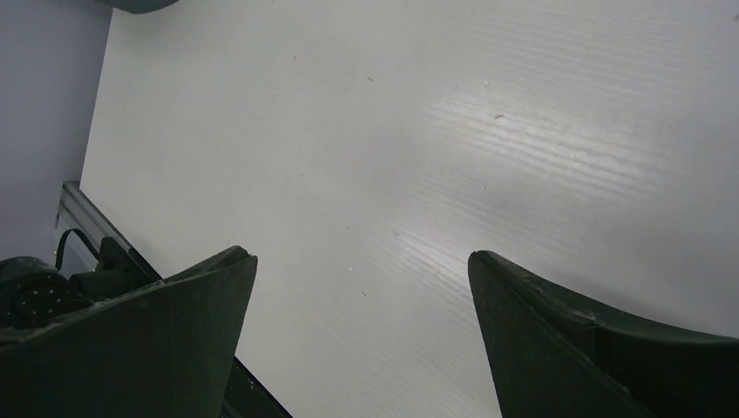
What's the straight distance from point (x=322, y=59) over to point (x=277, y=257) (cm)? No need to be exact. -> 18
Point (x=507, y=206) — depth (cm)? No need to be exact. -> 24
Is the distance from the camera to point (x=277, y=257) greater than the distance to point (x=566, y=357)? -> Yes.
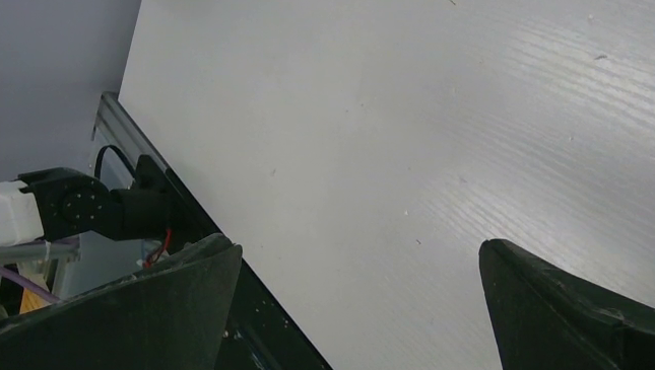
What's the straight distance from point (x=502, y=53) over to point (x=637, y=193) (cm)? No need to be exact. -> 12
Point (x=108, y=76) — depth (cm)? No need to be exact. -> 75
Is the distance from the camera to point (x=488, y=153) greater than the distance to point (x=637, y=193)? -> Yes.
